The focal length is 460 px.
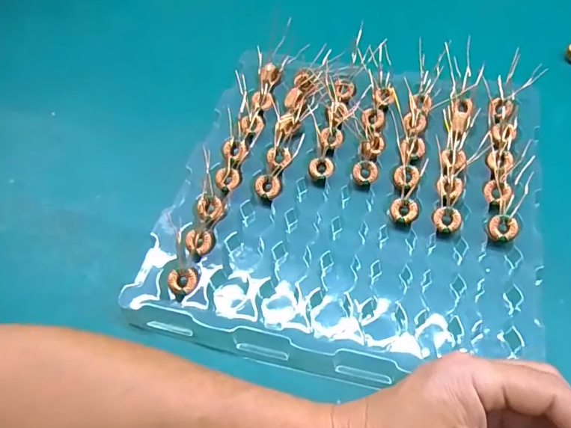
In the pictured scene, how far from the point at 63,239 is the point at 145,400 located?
0.194m

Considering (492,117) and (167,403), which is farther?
(492,117)

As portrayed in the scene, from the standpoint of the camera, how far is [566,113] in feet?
1.315

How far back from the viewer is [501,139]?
1.244 feet

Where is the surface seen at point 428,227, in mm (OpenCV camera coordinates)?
(110, 10, 351)

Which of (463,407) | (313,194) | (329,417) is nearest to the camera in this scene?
(463,407)

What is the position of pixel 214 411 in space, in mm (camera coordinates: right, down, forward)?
(-38, 105, 250)

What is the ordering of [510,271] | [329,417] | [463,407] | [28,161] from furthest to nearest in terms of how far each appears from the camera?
[28,161] > [510,271] > [329,417] > [463,407]

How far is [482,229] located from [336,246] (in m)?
0.112

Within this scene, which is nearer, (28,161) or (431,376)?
(431,376)

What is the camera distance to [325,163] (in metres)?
0.392

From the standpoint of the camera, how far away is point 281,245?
0.357 meters

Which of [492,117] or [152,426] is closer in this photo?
[152,426]

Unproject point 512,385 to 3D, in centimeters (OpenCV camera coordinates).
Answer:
(11.0, 8.3, 21.9)

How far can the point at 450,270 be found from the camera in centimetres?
33.6

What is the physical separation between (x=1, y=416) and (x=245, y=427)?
0.124 meters

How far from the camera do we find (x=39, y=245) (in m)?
0.395

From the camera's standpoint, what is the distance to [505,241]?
0.338 metres

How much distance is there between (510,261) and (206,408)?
0.235 metres

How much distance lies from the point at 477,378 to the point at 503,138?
231 mm

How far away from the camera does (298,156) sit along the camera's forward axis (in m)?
0.398

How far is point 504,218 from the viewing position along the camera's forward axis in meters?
0.339

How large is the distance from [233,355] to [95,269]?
13.4 cm
